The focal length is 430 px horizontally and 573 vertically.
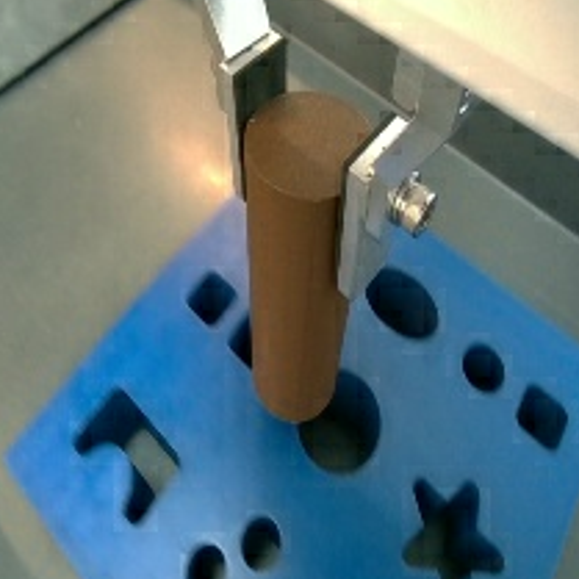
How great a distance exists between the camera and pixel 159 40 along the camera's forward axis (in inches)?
16.91

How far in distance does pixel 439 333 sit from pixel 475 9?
7.15 inches

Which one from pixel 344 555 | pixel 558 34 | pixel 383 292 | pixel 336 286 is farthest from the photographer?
pixel 383 292

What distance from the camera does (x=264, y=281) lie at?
142mm

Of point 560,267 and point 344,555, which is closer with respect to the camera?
point 344,555

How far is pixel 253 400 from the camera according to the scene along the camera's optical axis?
22.2 cm

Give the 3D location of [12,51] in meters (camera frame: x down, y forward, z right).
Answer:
(-0.166, 0.399, -0.257)

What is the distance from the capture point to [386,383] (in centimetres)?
22.7

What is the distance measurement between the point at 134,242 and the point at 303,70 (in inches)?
7.88

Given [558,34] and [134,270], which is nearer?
[558,34]

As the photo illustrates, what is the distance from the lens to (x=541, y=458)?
211 millimetres

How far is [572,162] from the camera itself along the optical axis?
1.013ft

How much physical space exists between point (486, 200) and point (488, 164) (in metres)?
0.02

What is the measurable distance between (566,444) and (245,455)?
16.0 cm

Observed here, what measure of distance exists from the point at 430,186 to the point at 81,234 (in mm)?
277

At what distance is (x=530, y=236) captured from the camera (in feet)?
1.09

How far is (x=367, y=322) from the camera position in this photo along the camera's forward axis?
242 mm

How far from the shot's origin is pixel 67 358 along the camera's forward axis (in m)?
0.29

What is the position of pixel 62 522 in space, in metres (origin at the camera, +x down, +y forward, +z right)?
(0.082, 0.196, -0.106)

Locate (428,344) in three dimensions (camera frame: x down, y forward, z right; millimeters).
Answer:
(23, 237, 76)

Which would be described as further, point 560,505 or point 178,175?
point 178,175

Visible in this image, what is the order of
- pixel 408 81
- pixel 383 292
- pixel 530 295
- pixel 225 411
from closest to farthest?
1. pixel 408 81
2. pixel 225 411
3. pixel 383 292
4. pixel 530 295

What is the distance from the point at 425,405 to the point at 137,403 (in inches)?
5.87
